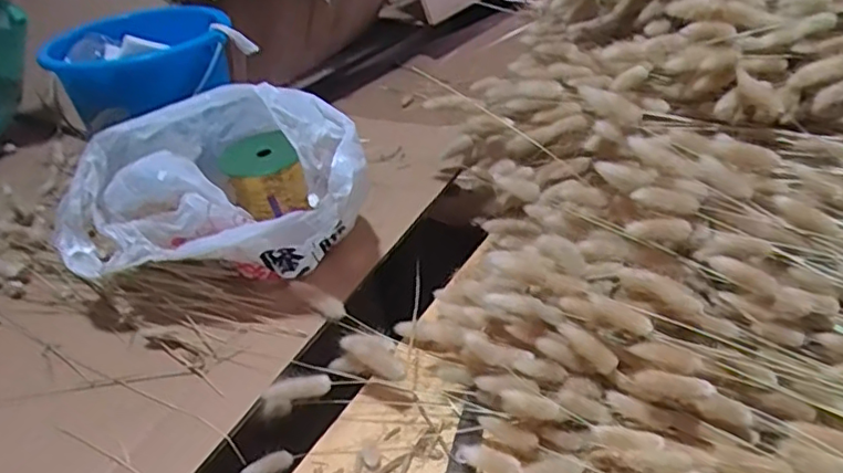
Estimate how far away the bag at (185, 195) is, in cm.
64.2
